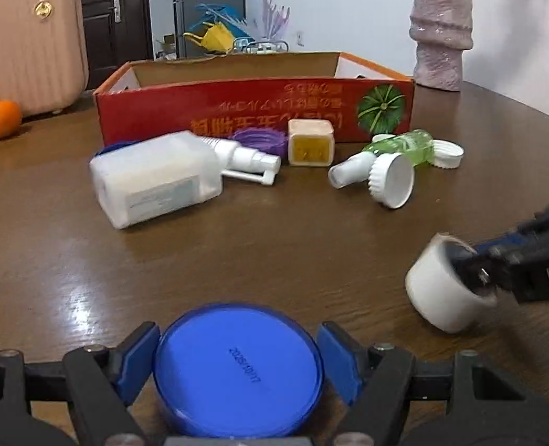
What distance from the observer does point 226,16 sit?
93.14 inches

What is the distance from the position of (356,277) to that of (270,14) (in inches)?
96.71

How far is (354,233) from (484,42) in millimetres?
831

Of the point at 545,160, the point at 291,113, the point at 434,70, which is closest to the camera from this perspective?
the point at 291,113

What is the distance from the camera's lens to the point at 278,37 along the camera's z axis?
217.0 centimetres

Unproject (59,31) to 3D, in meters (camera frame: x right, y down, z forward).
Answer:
(-0.314, -0.291, 0.471)

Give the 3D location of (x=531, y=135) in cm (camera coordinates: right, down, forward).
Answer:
(39.4, -13.4, 49.4)

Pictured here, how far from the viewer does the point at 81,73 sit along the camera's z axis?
1.763ft

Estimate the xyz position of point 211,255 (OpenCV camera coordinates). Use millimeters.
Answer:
(-38, 19, 234)

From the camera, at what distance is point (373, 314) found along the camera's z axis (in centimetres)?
19.3

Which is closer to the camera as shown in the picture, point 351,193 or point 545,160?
point 351,193

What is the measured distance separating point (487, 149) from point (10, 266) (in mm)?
493

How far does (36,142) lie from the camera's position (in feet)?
1.406

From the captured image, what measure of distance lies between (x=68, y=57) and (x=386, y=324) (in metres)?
0.570

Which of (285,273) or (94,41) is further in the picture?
(94,41)

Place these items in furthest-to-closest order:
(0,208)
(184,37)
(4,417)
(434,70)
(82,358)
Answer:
(184,37)
(434,70)
(0,208)
(82,358)
(4,417)

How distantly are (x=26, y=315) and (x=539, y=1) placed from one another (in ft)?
3.143

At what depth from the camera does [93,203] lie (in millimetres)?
287

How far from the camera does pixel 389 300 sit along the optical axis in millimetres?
201

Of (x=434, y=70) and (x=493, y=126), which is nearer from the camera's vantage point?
(x=493, y=126)

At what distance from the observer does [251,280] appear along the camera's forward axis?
21.4cm

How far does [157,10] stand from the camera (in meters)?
3.993

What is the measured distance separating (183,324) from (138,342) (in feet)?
0.091
